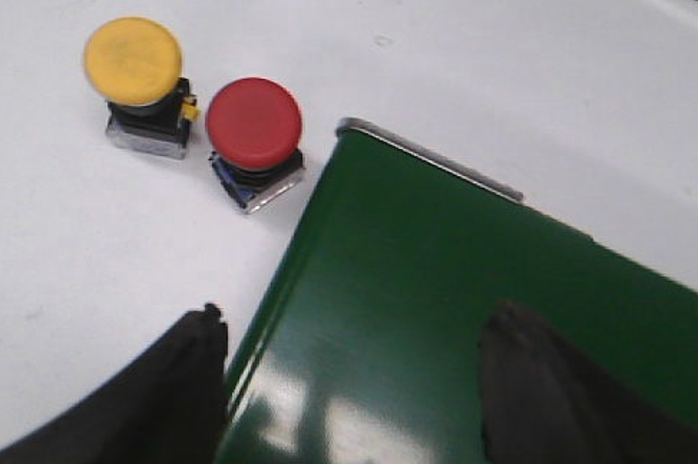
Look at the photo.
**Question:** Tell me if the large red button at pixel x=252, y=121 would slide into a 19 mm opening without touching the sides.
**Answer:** no

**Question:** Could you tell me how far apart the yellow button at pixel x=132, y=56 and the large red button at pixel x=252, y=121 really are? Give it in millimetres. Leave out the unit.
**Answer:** 55

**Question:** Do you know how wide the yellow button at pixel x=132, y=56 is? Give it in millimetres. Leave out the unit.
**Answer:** 37

